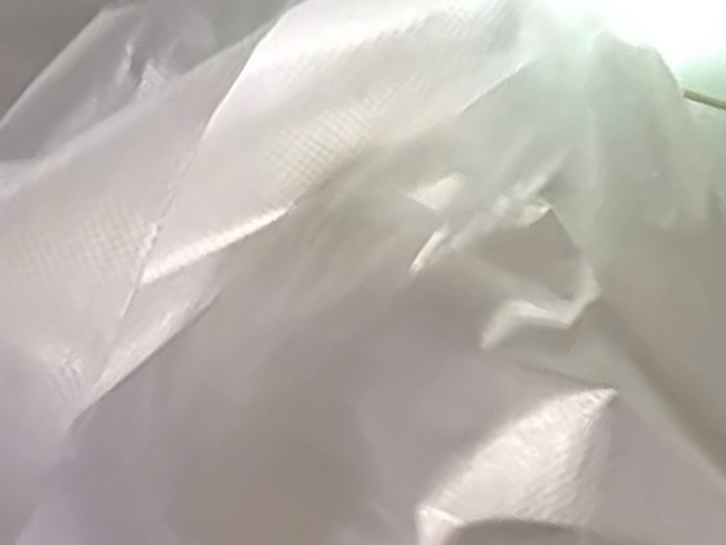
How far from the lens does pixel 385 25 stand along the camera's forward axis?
0.349 metres

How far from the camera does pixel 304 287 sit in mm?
311

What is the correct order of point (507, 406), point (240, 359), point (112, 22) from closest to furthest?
point (507, 406), point (240, 359), point (112, 22)

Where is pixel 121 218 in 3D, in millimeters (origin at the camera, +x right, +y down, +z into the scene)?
(-69, -15, 303)

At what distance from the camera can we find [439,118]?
351 mm

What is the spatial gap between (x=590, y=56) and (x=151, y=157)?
0.545 feet

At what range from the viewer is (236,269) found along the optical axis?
0.335 m

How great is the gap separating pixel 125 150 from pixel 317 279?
6.7cm

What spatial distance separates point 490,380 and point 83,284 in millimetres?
122

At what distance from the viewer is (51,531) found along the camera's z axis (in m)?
0.448

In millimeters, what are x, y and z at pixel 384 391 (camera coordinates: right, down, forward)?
(7, 35, 294)

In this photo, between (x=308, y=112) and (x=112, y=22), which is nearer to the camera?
(x=308, y=112)

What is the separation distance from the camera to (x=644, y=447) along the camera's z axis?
30.4 cm

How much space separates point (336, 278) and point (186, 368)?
7.0 cm

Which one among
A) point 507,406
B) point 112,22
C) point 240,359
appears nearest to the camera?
point 507,406

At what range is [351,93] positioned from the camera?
342 mm

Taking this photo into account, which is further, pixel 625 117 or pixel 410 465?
pixel 625 117

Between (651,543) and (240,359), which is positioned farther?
(240,359)

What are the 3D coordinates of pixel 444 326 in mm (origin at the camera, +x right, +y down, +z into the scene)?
(24, 16, 289)

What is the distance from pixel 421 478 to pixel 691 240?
12.1 cm

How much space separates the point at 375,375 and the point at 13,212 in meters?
0.114

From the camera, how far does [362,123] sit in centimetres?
34.1

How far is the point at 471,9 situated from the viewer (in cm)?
36.2
